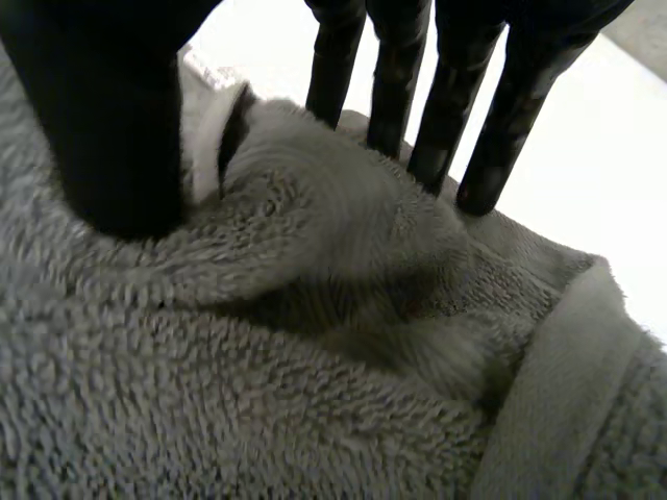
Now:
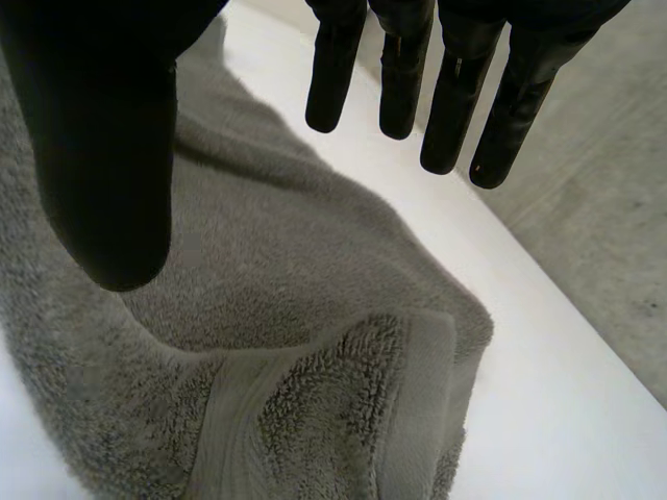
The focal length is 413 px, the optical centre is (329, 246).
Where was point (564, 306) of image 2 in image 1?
out of view
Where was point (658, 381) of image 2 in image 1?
out of view
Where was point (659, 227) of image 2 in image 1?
out of view
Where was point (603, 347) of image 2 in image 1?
out of view
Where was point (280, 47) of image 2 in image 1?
out of view
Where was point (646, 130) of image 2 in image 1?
out of view
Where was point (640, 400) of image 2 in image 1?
out of view
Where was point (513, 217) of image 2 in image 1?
out of view
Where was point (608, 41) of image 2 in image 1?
out of view
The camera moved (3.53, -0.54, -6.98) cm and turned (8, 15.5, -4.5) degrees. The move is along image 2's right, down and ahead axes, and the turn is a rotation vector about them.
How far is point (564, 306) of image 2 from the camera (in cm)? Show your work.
Match in image 1: out of view, so can't triangulate
Depth: about 58.2 cm
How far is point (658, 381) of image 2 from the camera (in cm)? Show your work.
Match in image 1: out of view, so can't triangulate
Depth: about 53.2 cm
